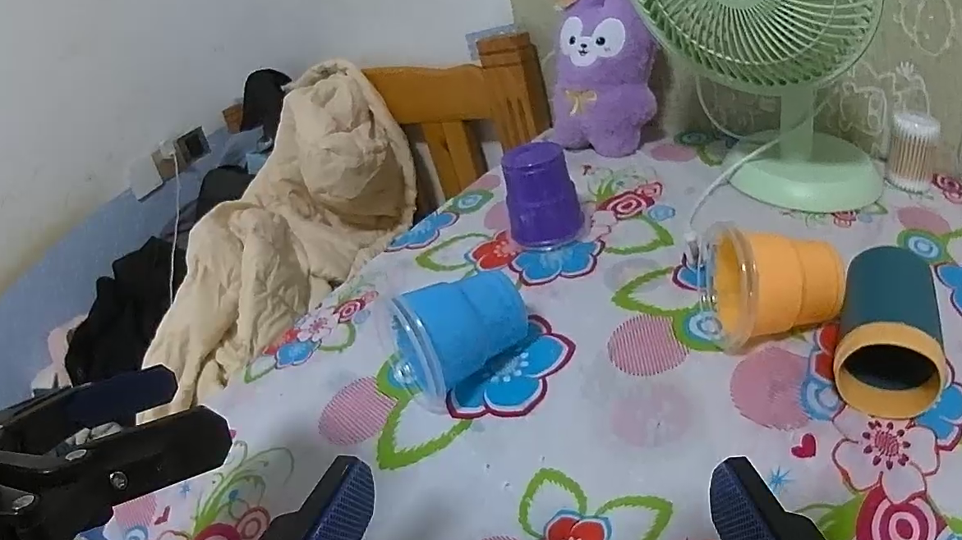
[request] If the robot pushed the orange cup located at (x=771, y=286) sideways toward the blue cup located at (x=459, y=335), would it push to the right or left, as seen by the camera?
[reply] left
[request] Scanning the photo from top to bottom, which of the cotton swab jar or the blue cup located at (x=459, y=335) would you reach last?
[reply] the blue cup
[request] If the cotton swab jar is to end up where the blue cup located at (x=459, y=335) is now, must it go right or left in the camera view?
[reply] left
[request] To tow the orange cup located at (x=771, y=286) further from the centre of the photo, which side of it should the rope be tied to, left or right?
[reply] right
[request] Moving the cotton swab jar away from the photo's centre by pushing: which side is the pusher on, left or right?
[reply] left
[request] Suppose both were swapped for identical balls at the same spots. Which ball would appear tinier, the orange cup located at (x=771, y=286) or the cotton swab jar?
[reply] the cotton swab jar
